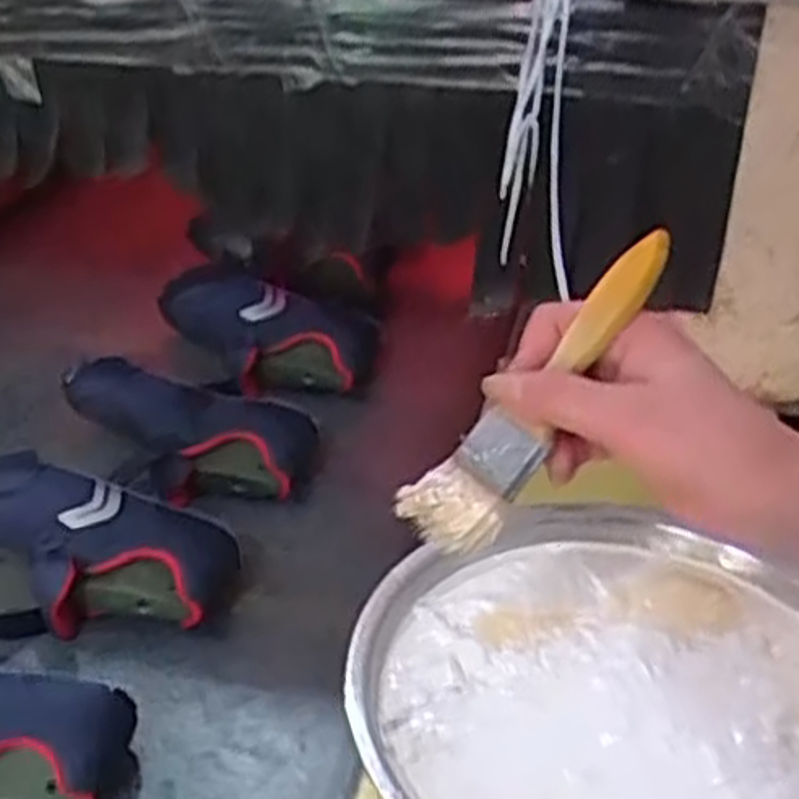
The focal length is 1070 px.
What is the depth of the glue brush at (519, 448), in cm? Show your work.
Opposite edges: (672, 240), (406, 520)
Actual size across the line of sight ≈ 16.1 cm
Size in the image = sqrt((672 - 406)^2 + (520 - 240)^2) = 386 px
Depth = focal length * actual size / size in the image = 1070 * 16.1 / 386 = 44.6 cm
